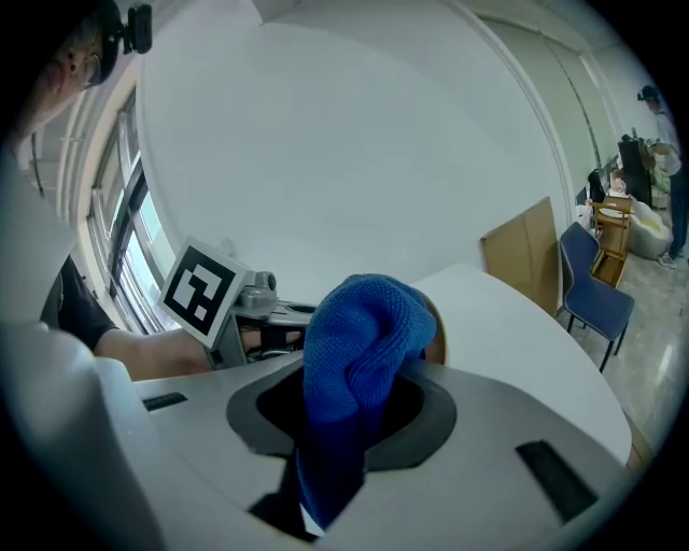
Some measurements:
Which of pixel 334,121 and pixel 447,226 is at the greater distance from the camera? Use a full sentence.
Between pixel 334,121 and pixel 447,226, the one lying at greater depth is pixel 447,226.
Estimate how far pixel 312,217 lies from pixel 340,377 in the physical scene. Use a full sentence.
A string stretched from pixel 340,377 to pixel 312,217 would measure 632 mm.
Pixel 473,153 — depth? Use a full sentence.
Pixel 473,153 has a depth from the camera of 498 mm.
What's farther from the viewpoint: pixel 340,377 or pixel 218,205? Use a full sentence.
For pixel 340,377 versus pixel 218,205, the deeper object is pixel 218,205.
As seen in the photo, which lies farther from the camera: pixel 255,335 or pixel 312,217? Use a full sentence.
For pixel 255,335 versus pixel 312,217, the deeper object is pixel 312,217.
